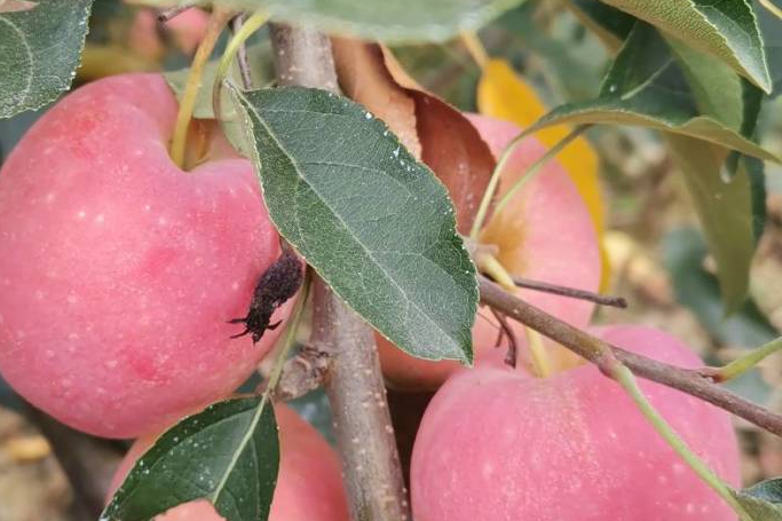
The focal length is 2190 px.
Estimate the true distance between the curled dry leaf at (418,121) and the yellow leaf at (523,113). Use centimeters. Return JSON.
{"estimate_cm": 12.4}
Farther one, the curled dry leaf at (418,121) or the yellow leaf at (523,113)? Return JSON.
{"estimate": "yellow leaf"}
